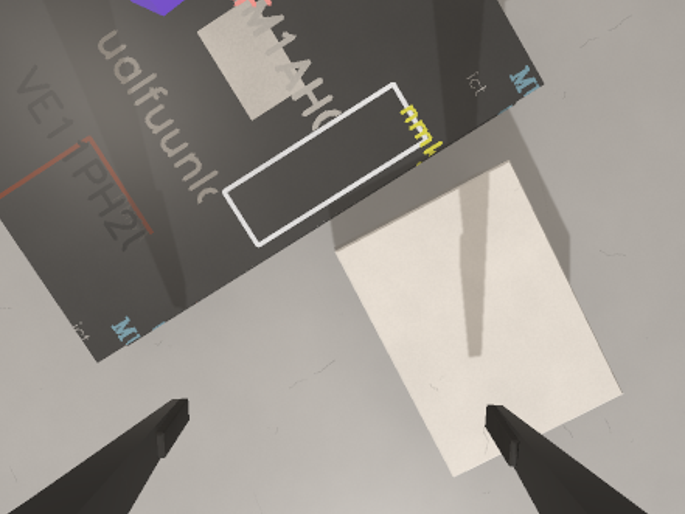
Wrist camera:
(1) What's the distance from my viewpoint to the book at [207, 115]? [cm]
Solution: 13.6 cm, roughly.
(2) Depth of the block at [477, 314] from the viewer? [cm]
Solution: 13.4 cm.
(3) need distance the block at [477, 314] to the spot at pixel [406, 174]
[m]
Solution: It's about 0.060 m.
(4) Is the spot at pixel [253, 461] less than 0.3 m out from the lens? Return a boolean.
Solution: true
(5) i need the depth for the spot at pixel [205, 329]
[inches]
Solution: Roughly 6.4 in from the viewpoint.
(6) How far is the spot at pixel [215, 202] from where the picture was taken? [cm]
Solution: The spot at pixel [215, 202] sits about 13.8 cm away.
